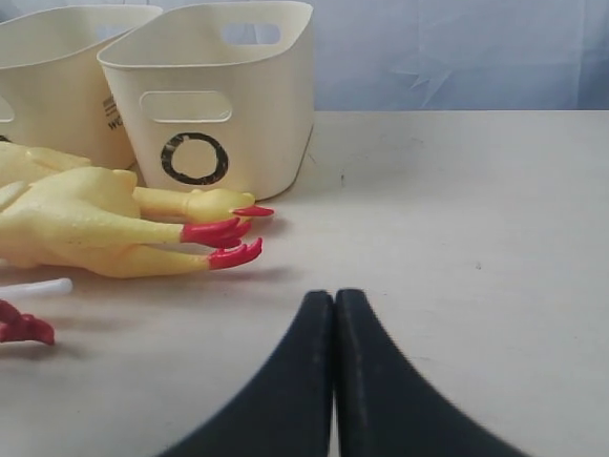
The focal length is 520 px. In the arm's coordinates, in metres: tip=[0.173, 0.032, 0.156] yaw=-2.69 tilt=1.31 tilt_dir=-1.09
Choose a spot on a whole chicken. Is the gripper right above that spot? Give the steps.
Whole chicken: pixel (85, 223)
Spot straight below the gripper: below the image
Offset right in the image ≈ -0.185 m
Offset up in the image ≈ 0.213 m
Image right, in the arm's axes = (cos(yaw), sin(yaw)) = (cos(-2.69), sin(-2.69)) = (-0.900, -0.436)
Image up, in the arm's axes = (-sin(yaw), cos(yaw)) = (0.436, -0.900)
Move = offset right · image right + offset up · image up = -0.185 · (-0.900, -0.436) + 0.213 · (0.436, -0.900) = (0.259, -0.111) m
Target = tip + move = (0.173, 0.032) + (0.259, -0.111) = (0.432, -0.079) m
Length of the move = √(0.259² + (-0.111)²) = 0.282 m
Lined up (within 0.02 m)? 0.282 ≥ 0.02, so no
